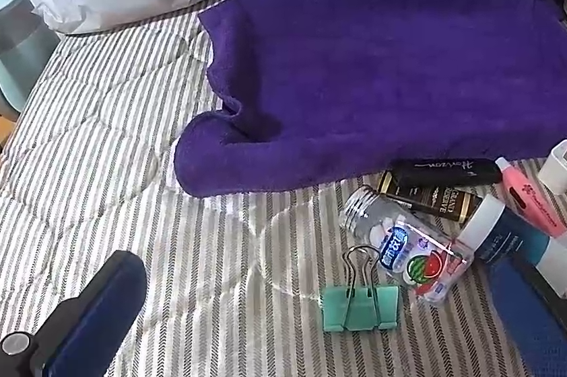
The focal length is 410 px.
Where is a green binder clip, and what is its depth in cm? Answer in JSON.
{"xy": [350, 308], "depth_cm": 20.8}
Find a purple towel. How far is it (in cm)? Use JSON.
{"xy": [335, 80], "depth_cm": 34.3}
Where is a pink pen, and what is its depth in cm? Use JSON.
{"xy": [522, 193], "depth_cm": 25.6}
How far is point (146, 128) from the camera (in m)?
0.320
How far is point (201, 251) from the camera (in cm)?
24.5
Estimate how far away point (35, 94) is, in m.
0.352
